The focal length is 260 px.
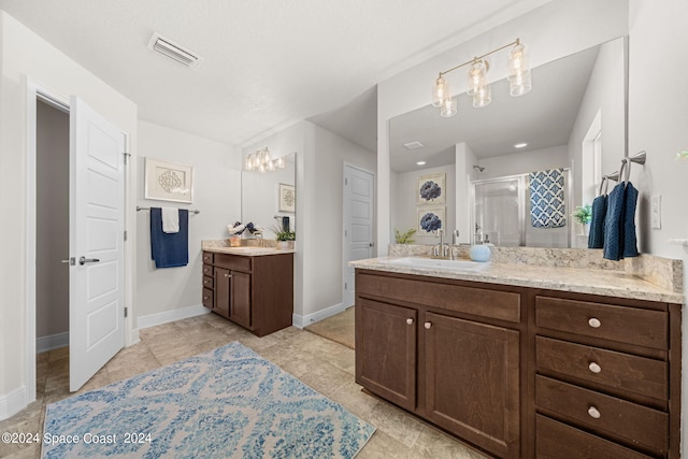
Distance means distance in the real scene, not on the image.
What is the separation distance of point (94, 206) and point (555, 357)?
2.98 m

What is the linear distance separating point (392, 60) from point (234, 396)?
8.90 feet

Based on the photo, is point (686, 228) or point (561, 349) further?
point (561, 349)

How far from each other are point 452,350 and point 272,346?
180 centimetres

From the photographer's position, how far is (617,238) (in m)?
1.12

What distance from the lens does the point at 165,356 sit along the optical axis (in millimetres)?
2289

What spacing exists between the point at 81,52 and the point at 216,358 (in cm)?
260

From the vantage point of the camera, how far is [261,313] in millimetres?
2744

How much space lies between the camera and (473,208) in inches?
70.4

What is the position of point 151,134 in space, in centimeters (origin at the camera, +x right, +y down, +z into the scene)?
(-233, -114, 310)

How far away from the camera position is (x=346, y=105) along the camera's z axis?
8.87 ft

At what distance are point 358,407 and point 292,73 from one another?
258 cm

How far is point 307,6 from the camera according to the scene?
154cm

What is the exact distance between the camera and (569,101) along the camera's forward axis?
146 cm

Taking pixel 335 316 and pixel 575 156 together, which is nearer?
pixel 575 156

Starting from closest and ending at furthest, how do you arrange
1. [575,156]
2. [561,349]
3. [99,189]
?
1. [561,349]
2. [575,156]
3. [99,189]

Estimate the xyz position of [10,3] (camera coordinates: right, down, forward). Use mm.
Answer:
(-1971, -1333, 1519)

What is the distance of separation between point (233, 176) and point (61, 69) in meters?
2.04

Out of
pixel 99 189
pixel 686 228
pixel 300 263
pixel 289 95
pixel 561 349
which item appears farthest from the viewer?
pixel 300 263

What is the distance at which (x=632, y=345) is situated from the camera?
2.93 ft

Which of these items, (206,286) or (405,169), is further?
(206,286)

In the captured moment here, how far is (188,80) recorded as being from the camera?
228 cm

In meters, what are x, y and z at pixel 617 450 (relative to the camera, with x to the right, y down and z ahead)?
(0.97, 0.78, 0.91)
